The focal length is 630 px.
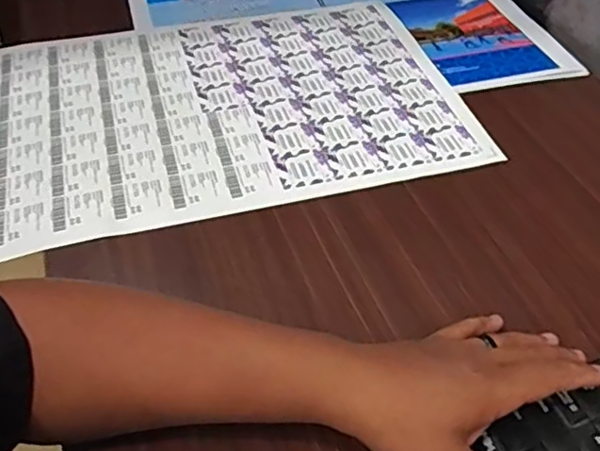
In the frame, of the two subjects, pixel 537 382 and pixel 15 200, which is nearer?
pixel 537 382

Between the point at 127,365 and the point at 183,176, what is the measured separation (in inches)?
9.50

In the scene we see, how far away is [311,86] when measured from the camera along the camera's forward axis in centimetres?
67.7

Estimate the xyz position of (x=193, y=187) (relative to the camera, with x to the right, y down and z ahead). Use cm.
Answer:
(-9.6, -3.5, 56.6)

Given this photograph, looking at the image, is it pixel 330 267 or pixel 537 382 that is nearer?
pixel 537 382

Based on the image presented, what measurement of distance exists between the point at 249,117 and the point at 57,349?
13.02 inches

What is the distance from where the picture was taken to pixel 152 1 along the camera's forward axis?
0.821m

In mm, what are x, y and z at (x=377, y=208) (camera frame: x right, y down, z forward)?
(68, -15, 550)

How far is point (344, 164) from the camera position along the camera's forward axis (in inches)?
23.22

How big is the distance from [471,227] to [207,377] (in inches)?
11.07

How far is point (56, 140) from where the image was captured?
0.607 metres

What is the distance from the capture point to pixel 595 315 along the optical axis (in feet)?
1.658

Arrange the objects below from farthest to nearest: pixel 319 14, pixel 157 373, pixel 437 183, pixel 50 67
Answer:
pixel 319 14 → pixel 50 67 → pixel 437 183 → pixel 157 373

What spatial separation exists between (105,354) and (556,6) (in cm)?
67.4

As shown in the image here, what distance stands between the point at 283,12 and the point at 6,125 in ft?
1.192

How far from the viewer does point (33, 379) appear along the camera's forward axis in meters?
0.364

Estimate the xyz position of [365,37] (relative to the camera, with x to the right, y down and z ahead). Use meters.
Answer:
(0.080, -0.228, 0.751)

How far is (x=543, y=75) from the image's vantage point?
2.280 feet

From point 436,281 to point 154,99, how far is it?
34.8 centimetres

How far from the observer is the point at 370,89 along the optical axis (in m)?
0.677

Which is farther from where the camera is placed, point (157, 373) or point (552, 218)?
point (552, 218)

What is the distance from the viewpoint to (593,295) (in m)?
0.515

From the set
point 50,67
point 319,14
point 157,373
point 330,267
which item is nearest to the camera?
point 157,373
